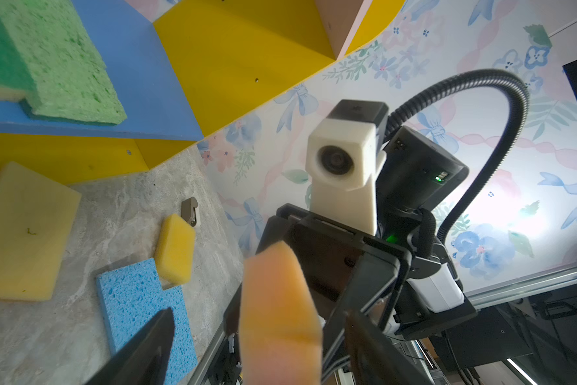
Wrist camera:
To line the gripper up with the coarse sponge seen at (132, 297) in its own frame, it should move 16.6 centimetres to the left and 15.8 centimetres down.
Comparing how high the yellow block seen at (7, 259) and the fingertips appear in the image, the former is higher.
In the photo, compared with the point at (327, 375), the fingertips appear higher.
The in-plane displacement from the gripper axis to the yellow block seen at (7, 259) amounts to 22.3 centimetres to the left and 4.7 centimetres down.
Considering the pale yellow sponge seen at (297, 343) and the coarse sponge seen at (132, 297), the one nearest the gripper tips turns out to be the pale yellow sponge.
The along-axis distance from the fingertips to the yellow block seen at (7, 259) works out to 9.2 centimetres.
